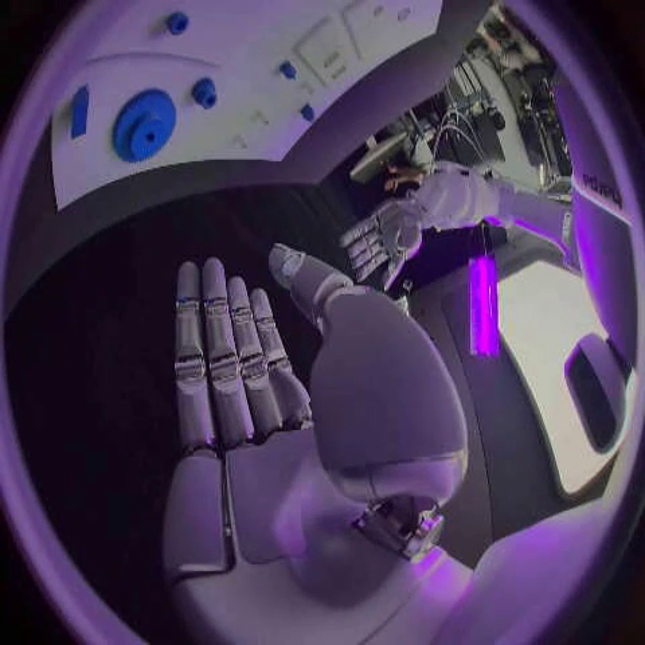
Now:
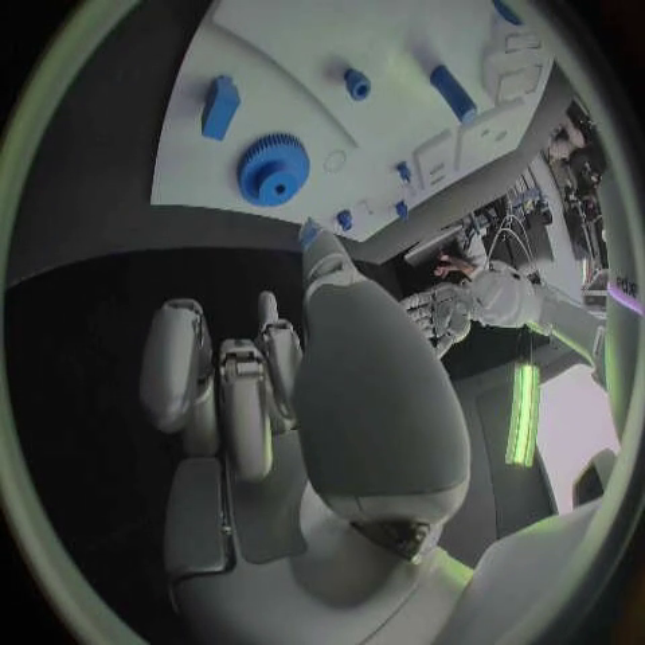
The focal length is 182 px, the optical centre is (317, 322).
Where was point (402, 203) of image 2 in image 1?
[307, 107]
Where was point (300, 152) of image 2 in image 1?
[159, 97]
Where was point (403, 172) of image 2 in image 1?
[288, 72]
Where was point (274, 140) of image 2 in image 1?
[133, 102]
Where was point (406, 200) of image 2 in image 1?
[310, 103]
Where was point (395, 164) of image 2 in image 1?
[276, 67]
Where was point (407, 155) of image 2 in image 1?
[287, 53]
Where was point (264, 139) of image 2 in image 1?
[124, 107]
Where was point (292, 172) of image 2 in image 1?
[156, 117]
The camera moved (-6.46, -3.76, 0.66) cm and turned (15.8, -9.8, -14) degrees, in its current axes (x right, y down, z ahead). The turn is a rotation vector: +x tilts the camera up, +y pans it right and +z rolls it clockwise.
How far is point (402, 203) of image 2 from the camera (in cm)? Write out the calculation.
Same point in image 1: (307, 107)
Lens distortion: too large to triangulate
Depth by eye: about 27.6 cm
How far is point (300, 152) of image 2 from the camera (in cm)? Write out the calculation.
Same point in image 1: (159, 97)
Lens distortion: too large to triangulate
Depth by eye: about 11.7 cm
